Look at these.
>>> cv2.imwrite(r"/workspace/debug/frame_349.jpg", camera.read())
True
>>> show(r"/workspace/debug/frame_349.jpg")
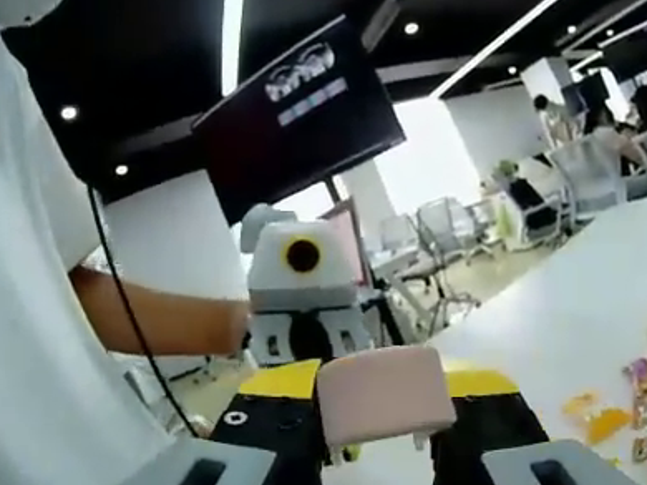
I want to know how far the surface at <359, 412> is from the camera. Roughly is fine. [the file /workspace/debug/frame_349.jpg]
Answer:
Roughly 72 mm.
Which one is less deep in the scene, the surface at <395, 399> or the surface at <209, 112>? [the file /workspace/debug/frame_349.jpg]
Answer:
The surface at <395, 399> is closer to the camera.
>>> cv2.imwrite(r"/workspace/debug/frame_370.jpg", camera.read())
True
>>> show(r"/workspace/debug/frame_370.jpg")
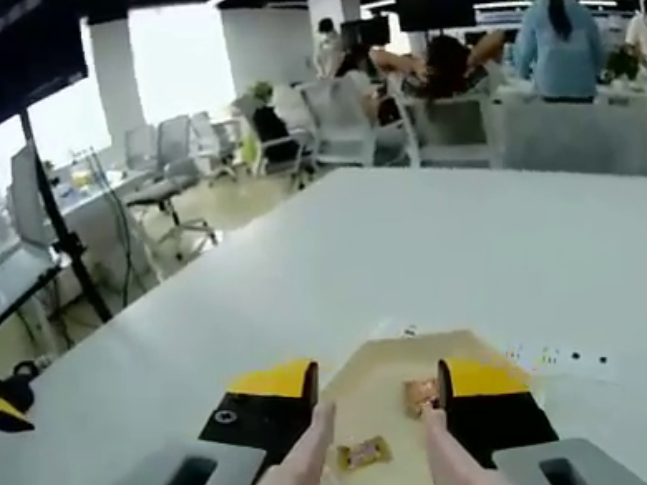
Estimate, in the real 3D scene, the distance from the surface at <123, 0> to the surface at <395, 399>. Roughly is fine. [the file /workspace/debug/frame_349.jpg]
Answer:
Roughly 2728 mm in a straight line.
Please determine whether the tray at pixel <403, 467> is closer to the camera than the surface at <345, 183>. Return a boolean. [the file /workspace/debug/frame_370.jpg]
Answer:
True
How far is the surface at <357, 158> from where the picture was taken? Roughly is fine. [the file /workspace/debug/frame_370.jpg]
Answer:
The camera is 1983 mm from the surface at <357, 158>.
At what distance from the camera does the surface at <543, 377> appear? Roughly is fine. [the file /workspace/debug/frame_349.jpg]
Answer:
369 mm or so.
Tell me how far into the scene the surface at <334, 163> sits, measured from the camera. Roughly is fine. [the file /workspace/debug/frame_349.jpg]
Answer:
841 mm.
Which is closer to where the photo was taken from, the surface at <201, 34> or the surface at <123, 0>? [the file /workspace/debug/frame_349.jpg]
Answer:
Looks like the surface at <123, 0>.
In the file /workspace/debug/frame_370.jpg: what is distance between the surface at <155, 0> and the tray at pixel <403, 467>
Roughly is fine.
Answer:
That's roughly 5645 mm.
